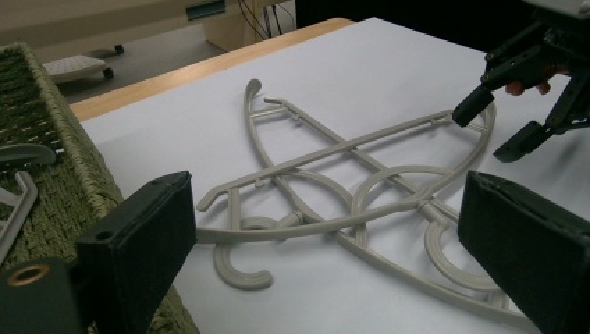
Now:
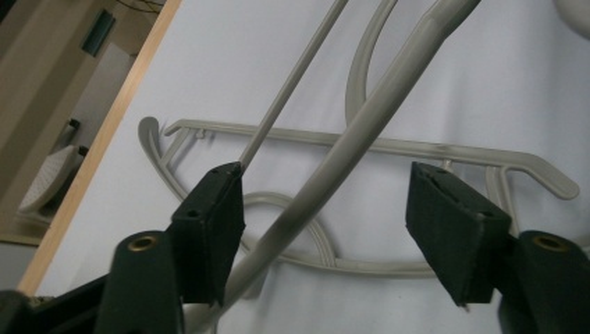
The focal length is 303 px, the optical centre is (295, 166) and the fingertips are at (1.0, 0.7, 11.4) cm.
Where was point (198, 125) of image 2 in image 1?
[297, 111]
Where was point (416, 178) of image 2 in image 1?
[479, 190]
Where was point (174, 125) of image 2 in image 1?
[278, 99]
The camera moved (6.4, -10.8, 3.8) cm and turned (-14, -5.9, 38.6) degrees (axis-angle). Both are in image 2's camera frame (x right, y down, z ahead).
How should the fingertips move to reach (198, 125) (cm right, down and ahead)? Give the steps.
In image 1: (297, 111)
Lens distortion: small
Corrected for the turn = (297, 111) rotated by (14, 5.9, -38.6) degrees = (265, 37)
Shift in y = 37 - 125 = -88 px
Pixels from centre = 37 - 166 = -129 px
Depth = (focal length · move down - pixels from centre · move ahead) / shift = (303 · (-10.8) - (-129) · 3.8) / (-88) = (-3272.4 - (-490.2)) / (-88) = -2782.2 / (-88) = 31.6 cm
Right of the camera = (x - centre x) · depth / focal length = (198 - 295) · 31.6 / 303 = -10.1 cm
Down from the camera = (y - centre y) · depth / focal length = (125 - 166) · 31.6 / 303 = -4.3 cm
Offset = (right, down, depth) - fingertips = (-10.1, -4.3, 31.6) - (1.0, 0.7, 11.4) = (-11.1, -5.0, 20.2) cm
Is that point where the fingertips would close? no
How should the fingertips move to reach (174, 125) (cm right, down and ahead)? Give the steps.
In image 1: (278, 99)
Lens distortion: small
Corrected for the turn = (278, 99) rotated by (14, 5.9, -38.6) degrees = (241, 40)
Shift in y = 40 - 125 = -85 px
Pixels from centre = 40 - 166 = -126 px
Depth = (focal length · move down - pixels from centre · move ahead) / shift = (303 · (-10.8) - (-126) · 3.8) / (-85) = (-3272.4 - (-478.8)) / (-85) = -2793.6 / (-85) = 32.9 cm
Right of the camera = (x - centre x) · depth / focal length = (174 - 295) · 32.9 / 303 = -13.1 cm
Down from the camera = (y - centre y) · depth / focal length = (125 - 166) · 32.9 / 303 = -4.5 cm
Offset = (right, down, depth) - fingertips = (-13.1, -4.5, 32.9) - (1.0, 0.7, 11.4) = (-14.1, -5.2, 21.5) cm
Is that point where the fingertips would close? no
